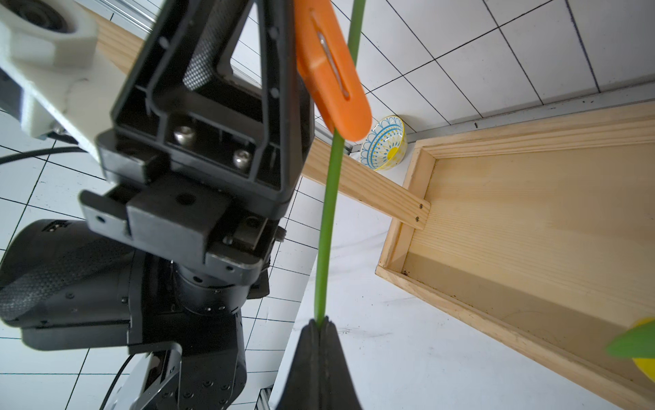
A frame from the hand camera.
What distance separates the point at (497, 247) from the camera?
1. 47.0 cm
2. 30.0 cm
2.

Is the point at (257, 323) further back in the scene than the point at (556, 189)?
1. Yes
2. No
1.

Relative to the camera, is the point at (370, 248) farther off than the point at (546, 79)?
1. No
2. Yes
2.

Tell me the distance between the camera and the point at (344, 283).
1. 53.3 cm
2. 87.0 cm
1.

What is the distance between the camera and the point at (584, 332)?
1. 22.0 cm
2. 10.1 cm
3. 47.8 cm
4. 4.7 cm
1.

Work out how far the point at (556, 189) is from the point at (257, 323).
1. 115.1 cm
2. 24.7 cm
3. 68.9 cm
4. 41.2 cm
3.

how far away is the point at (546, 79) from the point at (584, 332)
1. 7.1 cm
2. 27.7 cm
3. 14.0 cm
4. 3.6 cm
2.

